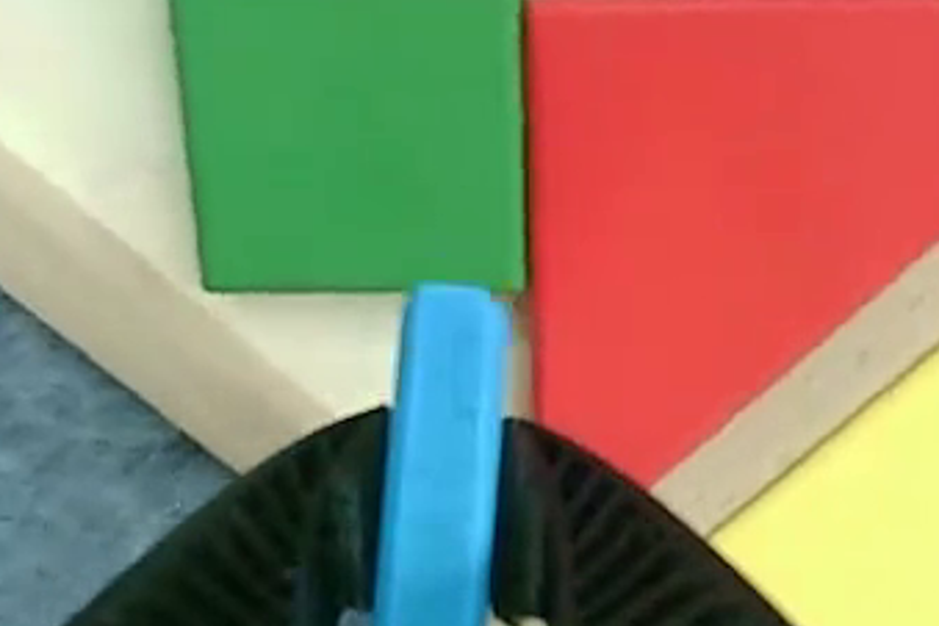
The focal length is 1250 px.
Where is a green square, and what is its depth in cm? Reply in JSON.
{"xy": [353, 81], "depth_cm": 12.6}
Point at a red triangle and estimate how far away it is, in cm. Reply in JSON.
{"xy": [752, 150], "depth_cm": 12.9}
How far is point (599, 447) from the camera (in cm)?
14.1
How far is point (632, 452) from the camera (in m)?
0.141
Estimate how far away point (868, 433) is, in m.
0.141
